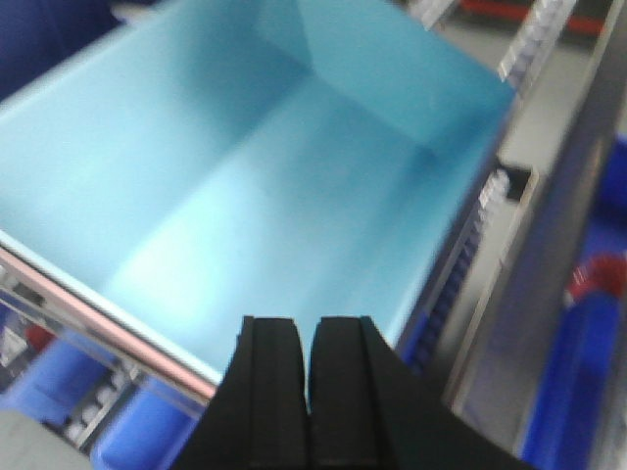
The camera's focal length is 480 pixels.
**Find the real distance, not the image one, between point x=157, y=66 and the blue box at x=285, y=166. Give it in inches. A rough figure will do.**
5

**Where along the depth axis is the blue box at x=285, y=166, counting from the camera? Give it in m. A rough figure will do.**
0.41

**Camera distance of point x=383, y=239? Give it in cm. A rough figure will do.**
40

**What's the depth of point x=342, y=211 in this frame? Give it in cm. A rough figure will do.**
40

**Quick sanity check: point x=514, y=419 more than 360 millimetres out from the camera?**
No.

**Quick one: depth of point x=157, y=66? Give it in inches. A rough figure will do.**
14

